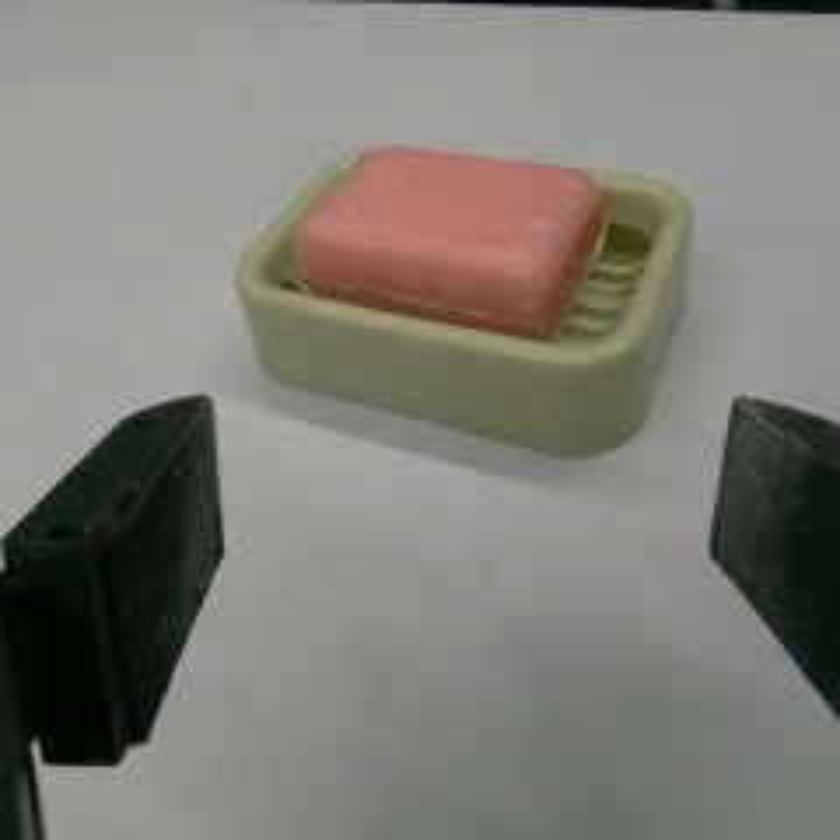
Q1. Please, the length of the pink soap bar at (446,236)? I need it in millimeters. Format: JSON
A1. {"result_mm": 78}

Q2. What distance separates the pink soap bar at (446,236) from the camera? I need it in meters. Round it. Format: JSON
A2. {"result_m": 0.20}

